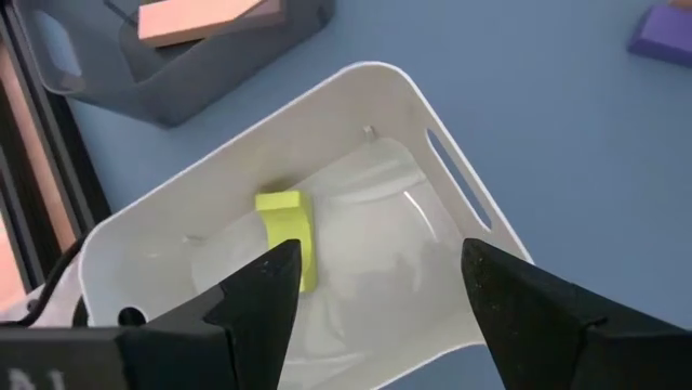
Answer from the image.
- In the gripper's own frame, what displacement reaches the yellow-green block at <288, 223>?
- 5.0 cm left, 3.8 cm down, 11.1 cm forward
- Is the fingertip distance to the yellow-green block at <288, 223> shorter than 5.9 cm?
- No
